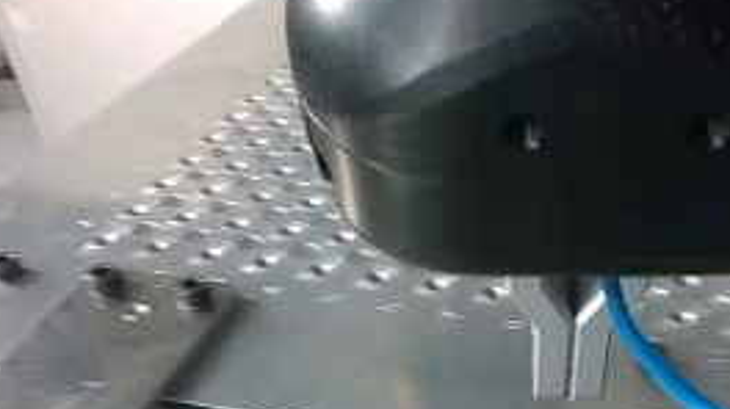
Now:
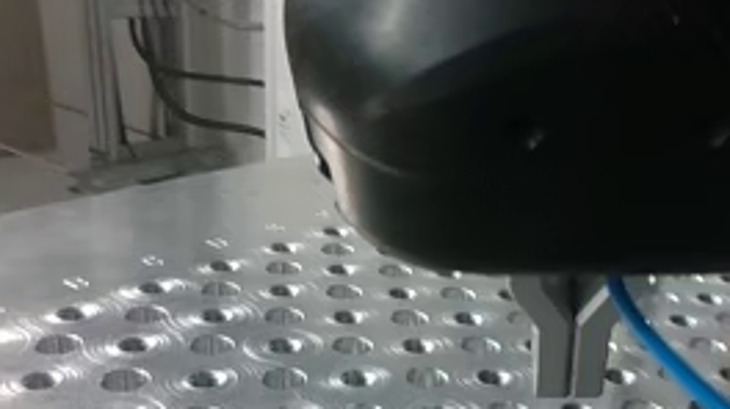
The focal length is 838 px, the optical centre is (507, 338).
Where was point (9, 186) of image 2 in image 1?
out of view
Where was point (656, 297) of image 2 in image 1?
hidden
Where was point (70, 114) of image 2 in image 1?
out of view
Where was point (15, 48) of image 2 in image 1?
out of view
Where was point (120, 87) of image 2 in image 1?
out of view
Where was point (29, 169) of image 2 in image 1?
out of view
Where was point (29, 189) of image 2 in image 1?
out of view
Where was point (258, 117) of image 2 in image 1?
out of view
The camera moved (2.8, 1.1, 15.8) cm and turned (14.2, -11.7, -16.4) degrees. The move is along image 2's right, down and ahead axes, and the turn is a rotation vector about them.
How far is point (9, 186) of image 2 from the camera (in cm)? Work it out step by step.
In image 1: out of view, so can't triangulate
Estimated depth ≈ 211.8 cm
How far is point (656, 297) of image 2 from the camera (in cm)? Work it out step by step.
In image 1: hidden, so can't triangulate
Estimated depth ≈ 22.9 cm
